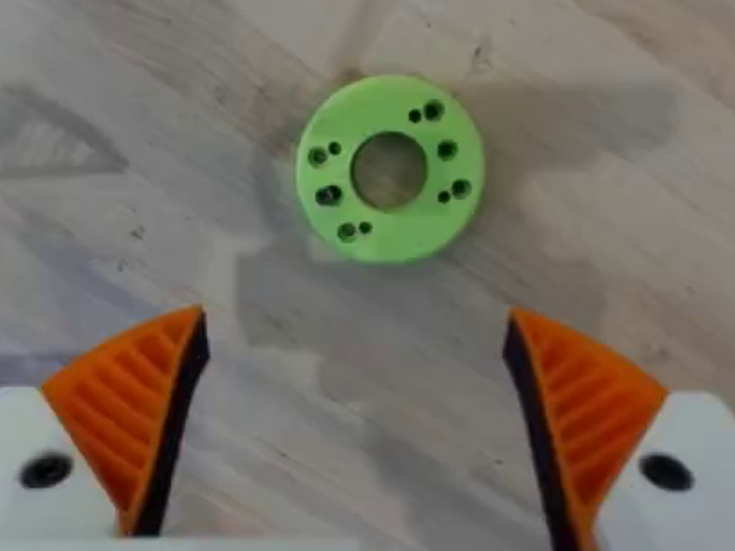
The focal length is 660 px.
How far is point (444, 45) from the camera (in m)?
0.310
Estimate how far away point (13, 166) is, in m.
0.336
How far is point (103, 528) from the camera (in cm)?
10.3
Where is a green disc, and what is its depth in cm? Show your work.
Position in the image: (391, 103)
Endpoints: (296, 169), (483, 169)
Apparent size = 483 - 296 = 187 px
Actual size ≈ 8.7 cm
Depth = focal length * actual size / apparent size = 660 * 8.7 / 187 = 30.7 cm
